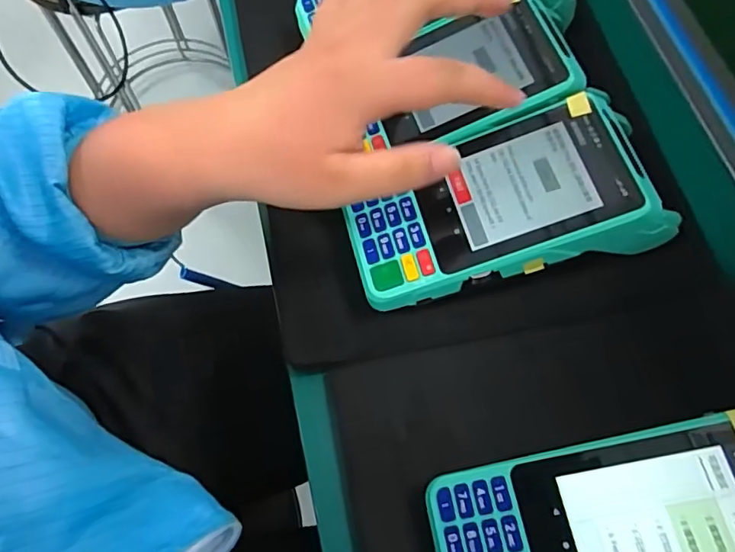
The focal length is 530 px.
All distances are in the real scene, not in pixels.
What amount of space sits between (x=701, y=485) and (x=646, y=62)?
292 mm

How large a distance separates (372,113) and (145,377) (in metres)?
0.353

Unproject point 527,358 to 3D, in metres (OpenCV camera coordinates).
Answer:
(0.086, 0.044, 0.284)

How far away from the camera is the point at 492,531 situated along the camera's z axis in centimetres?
22.7

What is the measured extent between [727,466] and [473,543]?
0.106 meters

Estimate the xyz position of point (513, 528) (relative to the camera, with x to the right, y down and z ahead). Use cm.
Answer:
(6.2, 10.7, 22.5)

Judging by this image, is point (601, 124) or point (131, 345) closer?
point (601, 124)

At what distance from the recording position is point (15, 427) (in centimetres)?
18.1

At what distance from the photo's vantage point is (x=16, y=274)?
0.272 meters

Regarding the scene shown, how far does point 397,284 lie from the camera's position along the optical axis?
26.7 centimetres

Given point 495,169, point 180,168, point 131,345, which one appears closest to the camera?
point 180,168

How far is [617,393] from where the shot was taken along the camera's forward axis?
0.905 feet

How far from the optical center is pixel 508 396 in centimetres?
27.9

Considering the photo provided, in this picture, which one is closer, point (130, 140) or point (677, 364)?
point (130, 140)

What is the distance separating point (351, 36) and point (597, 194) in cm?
13.7

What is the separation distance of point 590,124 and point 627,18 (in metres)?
0.166

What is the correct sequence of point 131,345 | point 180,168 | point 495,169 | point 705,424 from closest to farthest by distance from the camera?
point 705,424, point 180,168, point 495,169, point 131,345

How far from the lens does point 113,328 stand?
0.455 metres

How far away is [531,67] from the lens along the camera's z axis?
0.942ft

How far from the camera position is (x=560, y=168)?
26.4cm

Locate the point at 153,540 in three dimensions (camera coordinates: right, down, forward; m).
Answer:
(-0.084, 0.104, 0.208)

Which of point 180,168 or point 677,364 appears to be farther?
point 677,364

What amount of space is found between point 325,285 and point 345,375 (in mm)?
50
